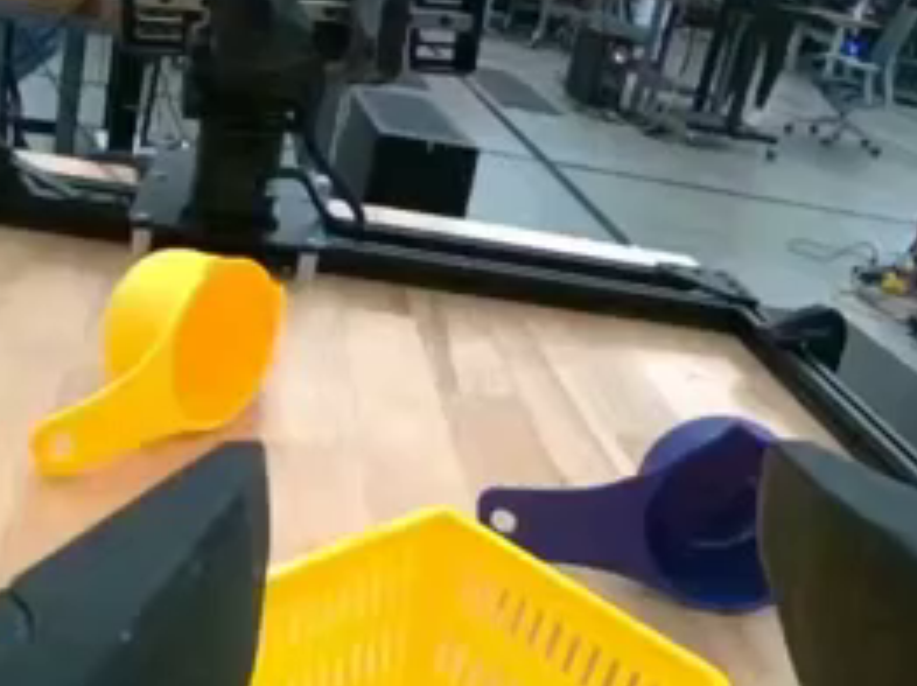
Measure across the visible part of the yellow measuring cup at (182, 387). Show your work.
True size ≈ 6.8 cm
Endpoints: (107, 345), (232, 415)
Size in pixels = sqrt((232 - 107)^2 + (415 - 345)^2) = 143 px
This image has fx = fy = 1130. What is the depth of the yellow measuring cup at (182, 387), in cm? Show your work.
Depth = focal length * true size / size in pixels = 1130 * 6.8 / 143 = 53.7 cm
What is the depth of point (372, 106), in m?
2.599
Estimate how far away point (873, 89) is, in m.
5.292
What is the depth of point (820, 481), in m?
0.096
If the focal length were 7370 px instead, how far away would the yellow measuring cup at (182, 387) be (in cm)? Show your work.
Depth = focal length * true size / size in pixels = 7370 * 6.8 / 143 = 350.5 cm
